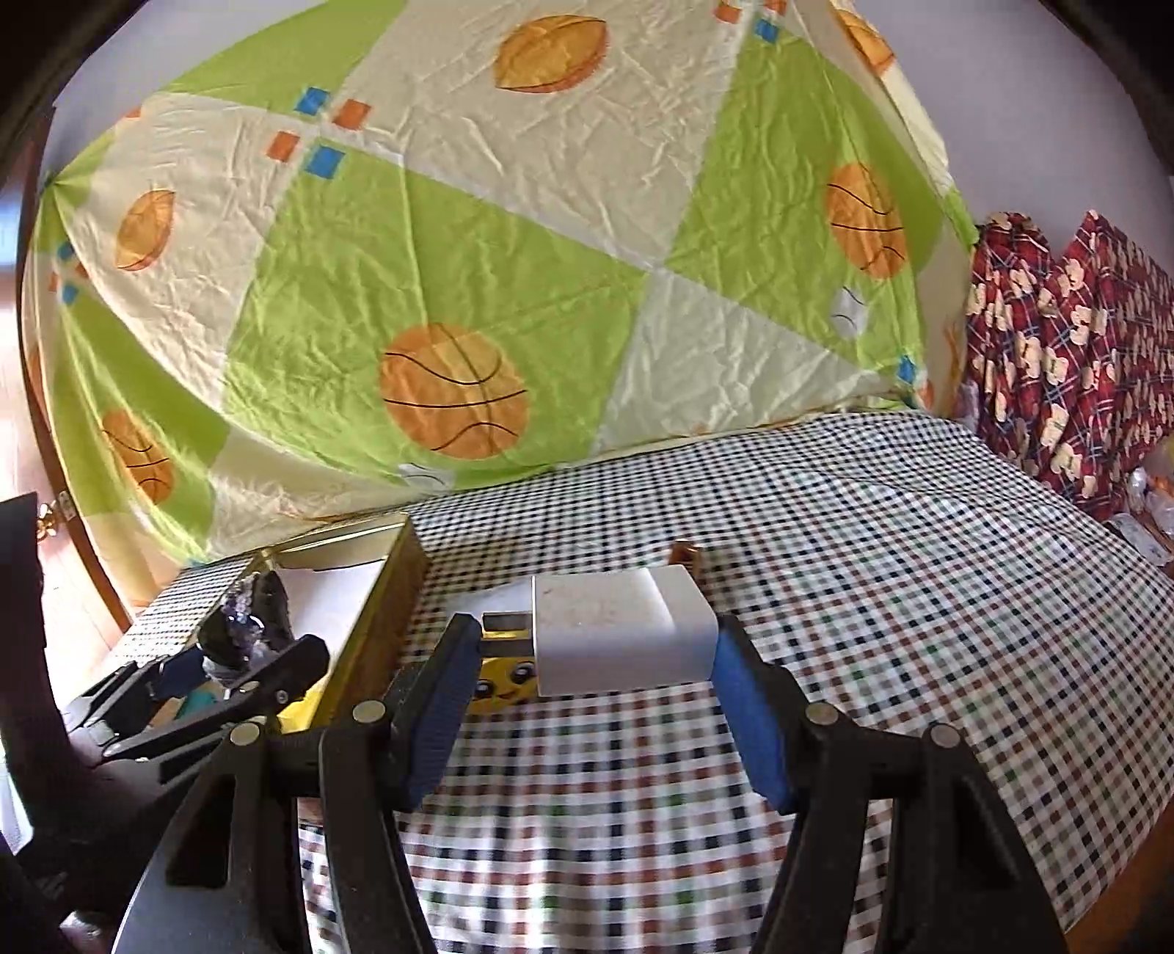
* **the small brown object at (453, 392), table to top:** 19.2 centimeters
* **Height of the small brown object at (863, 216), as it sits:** 32.9 centimeters
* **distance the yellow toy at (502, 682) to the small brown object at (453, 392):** 32.4 centimeters
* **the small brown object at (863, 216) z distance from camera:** 40.6 centimeters
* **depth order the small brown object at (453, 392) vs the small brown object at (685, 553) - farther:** The small brown object at (453, 392)
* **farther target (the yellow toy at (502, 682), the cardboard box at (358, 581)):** The cardboard box
